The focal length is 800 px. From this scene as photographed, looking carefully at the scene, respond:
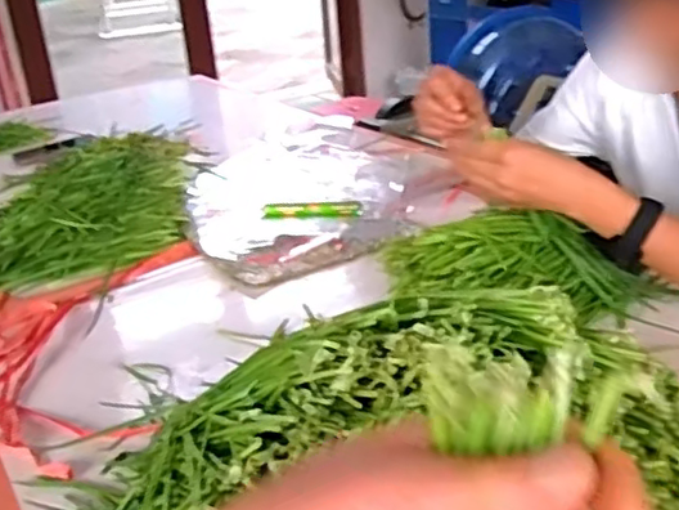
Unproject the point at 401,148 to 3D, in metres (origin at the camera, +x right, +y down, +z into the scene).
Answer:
(0.107, -0.182, 1.377)

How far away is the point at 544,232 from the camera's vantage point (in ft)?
2.81

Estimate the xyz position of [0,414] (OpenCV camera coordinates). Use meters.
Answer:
(-0.323, 0.151, 0.757)

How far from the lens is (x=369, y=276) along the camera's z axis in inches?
38.98

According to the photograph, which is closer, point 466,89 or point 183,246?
point 466,89

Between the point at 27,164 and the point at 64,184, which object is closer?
the point at 64,184

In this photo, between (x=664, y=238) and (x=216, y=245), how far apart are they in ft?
1.77

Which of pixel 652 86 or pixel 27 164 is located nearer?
pixel 652 86

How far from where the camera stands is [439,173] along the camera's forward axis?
4.132 ft

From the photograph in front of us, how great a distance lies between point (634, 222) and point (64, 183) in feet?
2.44

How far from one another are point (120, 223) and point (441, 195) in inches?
18.30

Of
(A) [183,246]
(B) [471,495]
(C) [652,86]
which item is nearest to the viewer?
(B) [471,495]

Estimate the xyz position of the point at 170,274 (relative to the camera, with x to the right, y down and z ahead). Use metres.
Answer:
(-0.209, 0.025, 0.985)

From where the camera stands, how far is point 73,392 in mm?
804

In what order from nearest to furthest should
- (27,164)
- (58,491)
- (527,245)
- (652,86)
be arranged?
(58,491), (527,245), (652,86), (27,164)

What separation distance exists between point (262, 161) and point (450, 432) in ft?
3.73

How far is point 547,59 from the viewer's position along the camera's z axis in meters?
1.87

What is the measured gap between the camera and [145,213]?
43.26 inches

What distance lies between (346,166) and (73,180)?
42.5 cm

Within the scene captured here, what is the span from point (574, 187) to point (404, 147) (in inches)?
23.64

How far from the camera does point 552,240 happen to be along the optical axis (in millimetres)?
856

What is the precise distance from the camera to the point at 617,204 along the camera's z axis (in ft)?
2.62

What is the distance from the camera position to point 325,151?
1359mm
